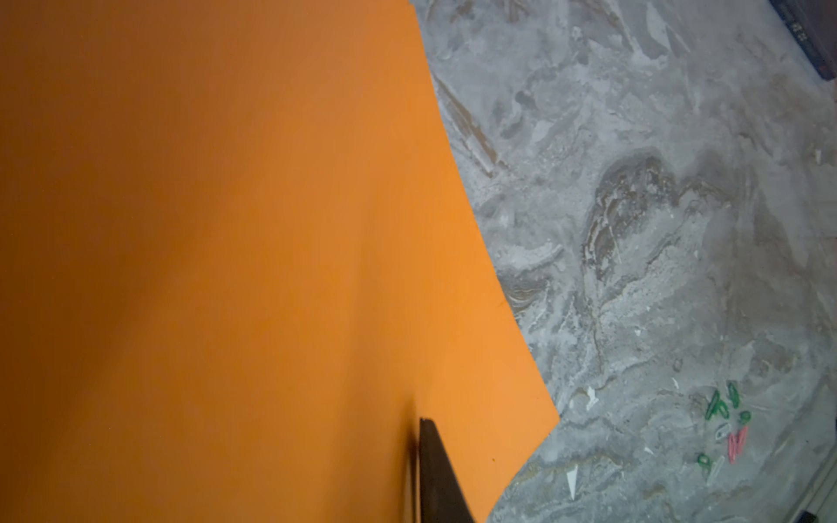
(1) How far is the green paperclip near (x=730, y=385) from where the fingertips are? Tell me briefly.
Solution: Around 342 millimeters to the green paperclip near (x=730, y=385).
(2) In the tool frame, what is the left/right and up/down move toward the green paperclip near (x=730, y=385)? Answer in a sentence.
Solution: It's 292 millimeters right and 122 millimeters down.
